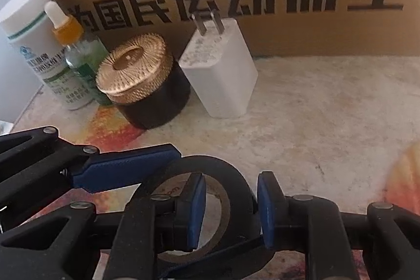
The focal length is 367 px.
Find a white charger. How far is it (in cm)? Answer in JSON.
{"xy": [220, 74], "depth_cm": 20.2}
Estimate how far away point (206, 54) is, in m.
0.205
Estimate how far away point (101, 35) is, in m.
0.294
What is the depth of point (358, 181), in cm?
17.0
